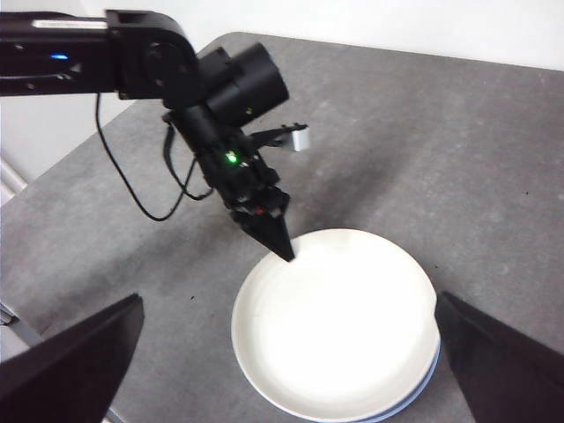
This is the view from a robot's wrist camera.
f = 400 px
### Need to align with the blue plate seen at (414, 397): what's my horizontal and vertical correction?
4.4 in to the right, 8.5 in down

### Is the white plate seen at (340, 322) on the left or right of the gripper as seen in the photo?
Right

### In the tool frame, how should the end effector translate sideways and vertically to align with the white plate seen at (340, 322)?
2.2 in to the right, 7.7 in down

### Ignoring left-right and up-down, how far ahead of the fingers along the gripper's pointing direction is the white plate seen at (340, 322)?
10.0 in

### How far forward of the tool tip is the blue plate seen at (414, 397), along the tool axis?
6.7 in

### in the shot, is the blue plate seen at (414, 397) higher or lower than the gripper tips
Lower

